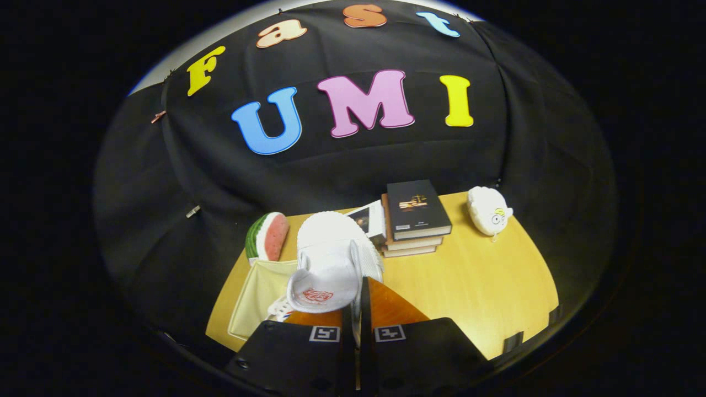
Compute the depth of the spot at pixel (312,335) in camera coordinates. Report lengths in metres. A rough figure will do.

0.06 m

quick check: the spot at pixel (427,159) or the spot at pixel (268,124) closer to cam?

the spot at pixel (268,124)

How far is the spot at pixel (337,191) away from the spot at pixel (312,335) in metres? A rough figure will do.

0.82 m

